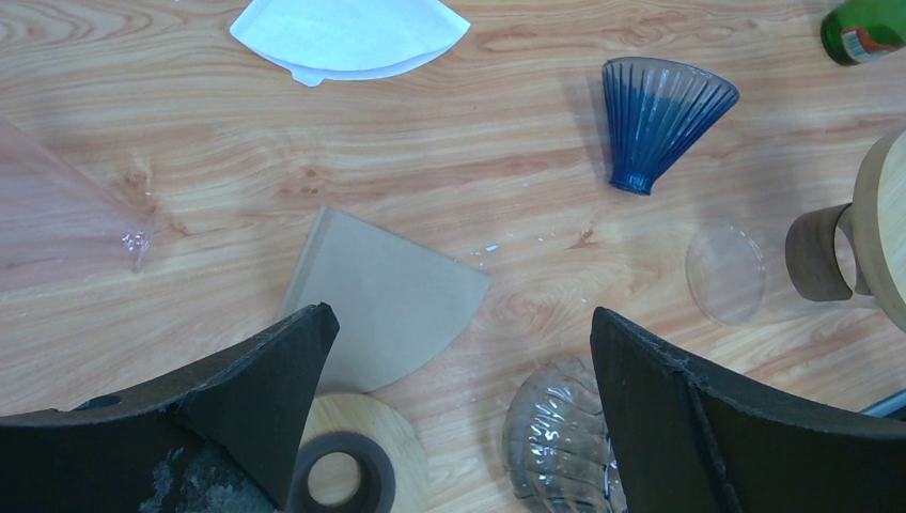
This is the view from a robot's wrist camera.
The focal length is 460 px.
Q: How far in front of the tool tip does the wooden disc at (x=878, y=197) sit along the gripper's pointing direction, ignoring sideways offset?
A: around 8.7 cm
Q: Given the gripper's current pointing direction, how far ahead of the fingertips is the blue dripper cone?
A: around 19.1 cm
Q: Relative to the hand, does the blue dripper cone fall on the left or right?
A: right
